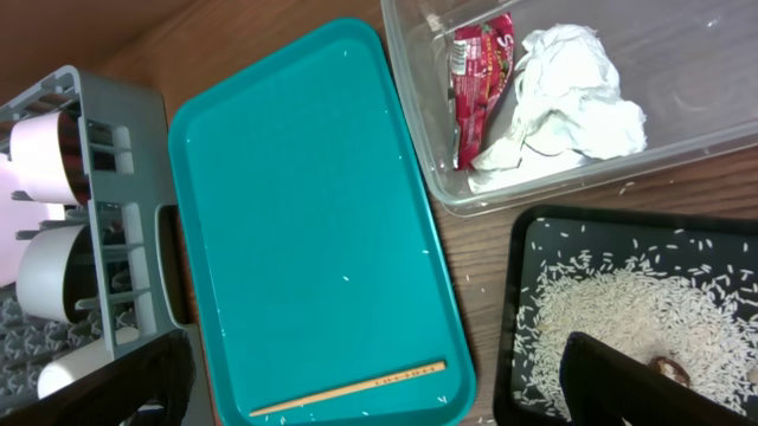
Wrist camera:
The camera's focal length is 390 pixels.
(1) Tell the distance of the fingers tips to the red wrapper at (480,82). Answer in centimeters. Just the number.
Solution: 29.1
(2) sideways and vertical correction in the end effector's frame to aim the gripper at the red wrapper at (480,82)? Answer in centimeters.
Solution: right by 8.8 / up by 3.6
